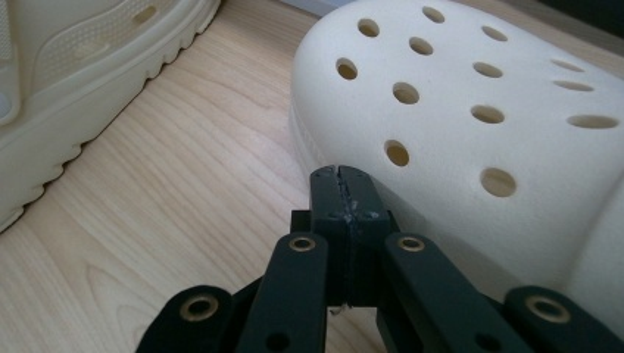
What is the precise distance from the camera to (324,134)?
11.9cm

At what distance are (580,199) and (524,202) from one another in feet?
0.043

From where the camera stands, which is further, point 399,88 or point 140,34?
point 140,34

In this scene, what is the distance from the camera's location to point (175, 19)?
0.205 meters

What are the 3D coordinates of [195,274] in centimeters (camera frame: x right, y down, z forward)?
(-5.7, 4.8, 15.5)

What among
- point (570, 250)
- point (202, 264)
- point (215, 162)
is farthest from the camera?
point (215, 162)

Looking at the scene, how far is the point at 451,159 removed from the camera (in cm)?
9.3

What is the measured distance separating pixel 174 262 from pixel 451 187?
0.135 m

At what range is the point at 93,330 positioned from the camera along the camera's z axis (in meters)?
0.153

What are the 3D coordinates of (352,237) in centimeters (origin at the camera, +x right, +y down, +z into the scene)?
(1.0, 1.5, 7.8)

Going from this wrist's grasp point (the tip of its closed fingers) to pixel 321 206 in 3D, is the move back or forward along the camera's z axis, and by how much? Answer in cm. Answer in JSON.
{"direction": "back", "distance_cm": 2.9}

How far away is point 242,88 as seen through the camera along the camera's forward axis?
198mm

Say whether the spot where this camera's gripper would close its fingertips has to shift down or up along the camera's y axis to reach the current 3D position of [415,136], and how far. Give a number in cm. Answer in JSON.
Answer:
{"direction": "up", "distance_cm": 1.9}

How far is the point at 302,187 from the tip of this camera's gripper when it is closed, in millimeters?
54

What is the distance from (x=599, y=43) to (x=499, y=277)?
16.4 cm

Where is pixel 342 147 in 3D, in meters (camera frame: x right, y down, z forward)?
(0.011, -0.010, 0.112)

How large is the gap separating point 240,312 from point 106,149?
0.183 m

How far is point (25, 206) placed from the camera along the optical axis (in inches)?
7.48

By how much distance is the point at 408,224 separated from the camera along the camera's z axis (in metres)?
0.098

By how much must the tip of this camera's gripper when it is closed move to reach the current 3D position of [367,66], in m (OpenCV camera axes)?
(0.012, -0.048, 0.008)

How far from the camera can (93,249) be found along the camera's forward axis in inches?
6.72

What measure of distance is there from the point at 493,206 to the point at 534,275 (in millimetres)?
20

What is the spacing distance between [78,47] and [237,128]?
94 millimetres

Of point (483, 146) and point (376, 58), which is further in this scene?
point (376, 58)

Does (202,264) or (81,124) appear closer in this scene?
(202,264)

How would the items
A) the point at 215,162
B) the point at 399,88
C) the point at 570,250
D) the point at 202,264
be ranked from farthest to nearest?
the point at 215,162
the point at 202,264
the point at 399,88
the point at 570,250

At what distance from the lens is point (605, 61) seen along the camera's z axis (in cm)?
16.4
